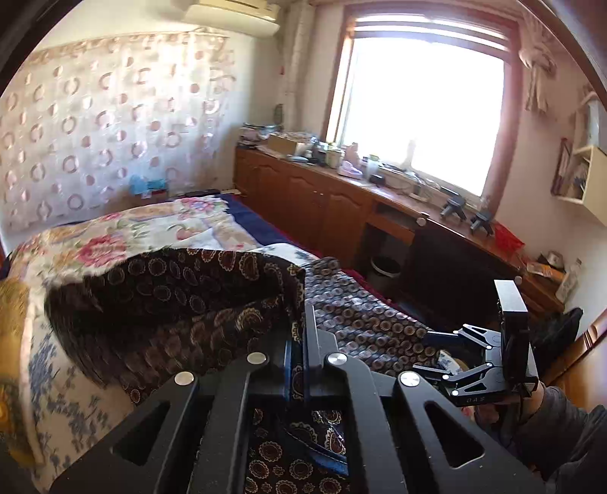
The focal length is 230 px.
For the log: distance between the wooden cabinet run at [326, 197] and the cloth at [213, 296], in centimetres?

148.7cm.

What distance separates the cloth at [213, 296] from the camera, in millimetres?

157mm.

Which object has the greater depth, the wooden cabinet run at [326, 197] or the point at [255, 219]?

The wooden cabinet run at [326, 197].

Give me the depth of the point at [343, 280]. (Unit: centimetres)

42.5cm.

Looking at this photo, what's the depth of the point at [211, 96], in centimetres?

162.8cm.

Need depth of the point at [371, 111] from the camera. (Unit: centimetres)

155.9cm.

